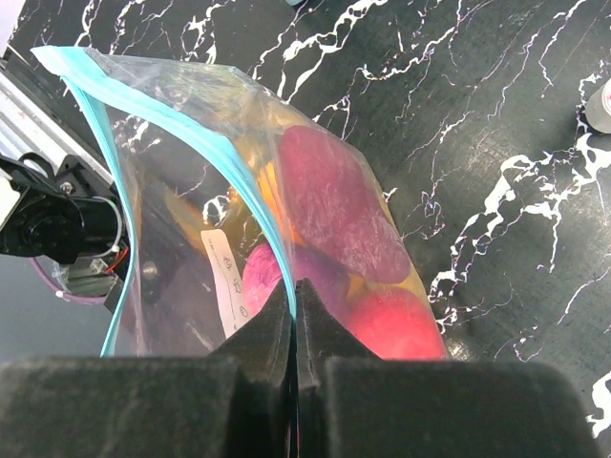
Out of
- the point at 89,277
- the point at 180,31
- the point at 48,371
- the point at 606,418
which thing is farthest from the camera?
the point at 89,277

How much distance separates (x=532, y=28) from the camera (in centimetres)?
31.2

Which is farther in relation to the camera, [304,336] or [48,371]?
[304,336]

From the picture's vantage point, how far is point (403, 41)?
345 mm

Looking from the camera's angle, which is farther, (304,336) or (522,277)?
(522,277)

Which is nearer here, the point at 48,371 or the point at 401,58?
the point at 48,371

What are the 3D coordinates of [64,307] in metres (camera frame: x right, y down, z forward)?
(-0.291, 0.095, 0.490)

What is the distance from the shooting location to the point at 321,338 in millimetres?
92

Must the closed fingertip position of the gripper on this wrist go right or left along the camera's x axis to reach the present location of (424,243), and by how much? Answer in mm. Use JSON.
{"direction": "right", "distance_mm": 102}

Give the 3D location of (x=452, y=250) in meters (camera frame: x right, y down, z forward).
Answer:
(0.118, 0.017, 0.335)

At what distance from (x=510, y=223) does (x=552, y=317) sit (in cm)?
7.6

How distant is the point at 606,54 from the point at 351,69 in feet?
0.612

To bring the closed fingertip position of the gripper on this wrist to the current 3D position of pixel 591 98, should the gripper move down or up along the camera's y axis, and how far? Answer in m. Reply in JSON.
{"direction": "up", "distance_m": 0.110}

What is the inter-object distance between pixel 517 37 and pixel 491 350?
242 mm

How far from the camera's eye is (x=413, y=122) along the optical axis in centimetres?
34.3

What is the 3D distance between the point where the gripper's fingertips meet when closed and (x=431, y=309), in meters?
0.221

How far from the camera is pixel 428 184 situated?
0.340m

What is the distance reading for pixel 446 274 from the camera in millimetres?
337

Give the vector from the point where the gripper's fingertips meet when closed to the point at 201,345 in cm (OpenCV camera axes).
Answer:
(-3.9, 2.8, 2.3)

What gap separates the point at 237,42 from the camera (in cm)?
39.9

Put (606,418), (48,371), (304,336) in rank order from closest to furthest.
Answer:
(48,371) → (304,336) → (606,418)

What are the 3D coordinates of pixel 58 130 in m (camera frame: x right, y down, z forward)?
(-0.296, -0.119, 0.490)

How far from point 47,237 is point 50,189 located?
0.134ft

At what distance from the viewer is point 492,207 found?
0.324m

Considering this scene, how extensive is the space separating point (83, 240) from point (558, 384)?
0.421m

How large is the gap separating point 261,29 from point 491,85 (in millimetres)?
213

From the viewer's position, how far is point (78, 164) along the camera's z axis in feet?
1.538
